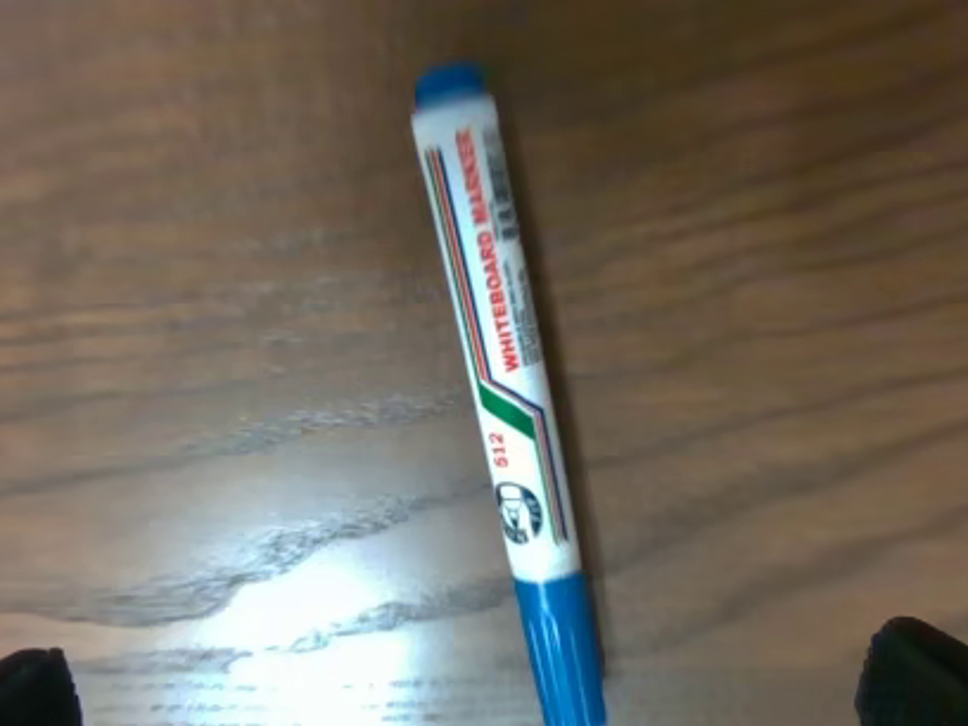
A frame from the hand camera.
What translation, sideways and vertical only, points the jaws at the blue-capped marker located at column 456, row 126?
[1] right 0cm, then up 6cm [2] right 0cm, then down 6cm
1
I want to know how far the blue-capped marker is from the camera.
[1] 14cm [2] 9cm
1
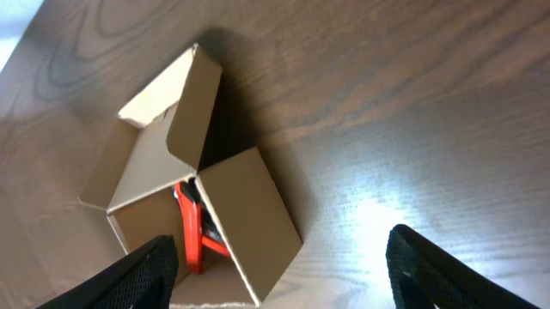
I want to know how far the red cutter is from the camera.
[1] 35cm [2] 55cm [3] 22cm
1
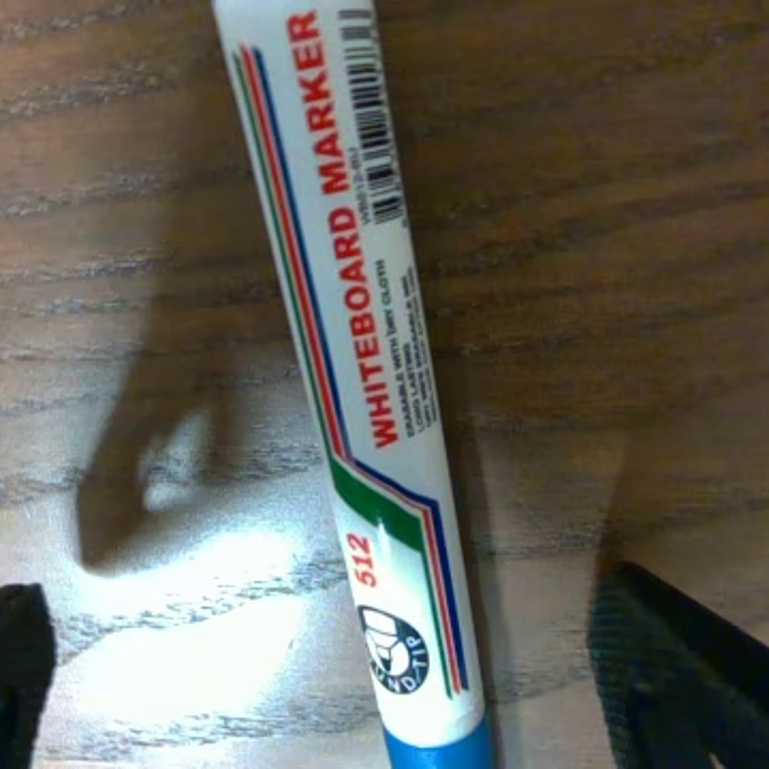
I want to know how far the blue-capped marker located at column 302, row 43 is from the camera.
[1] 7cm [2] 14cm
1
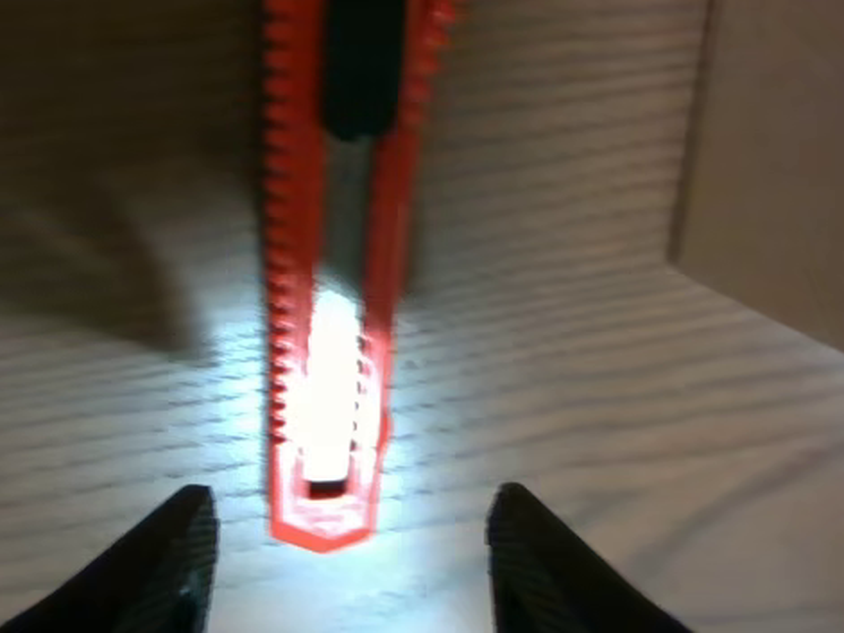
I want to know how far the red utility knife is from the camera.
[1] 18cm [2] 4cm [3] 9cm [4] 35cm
3
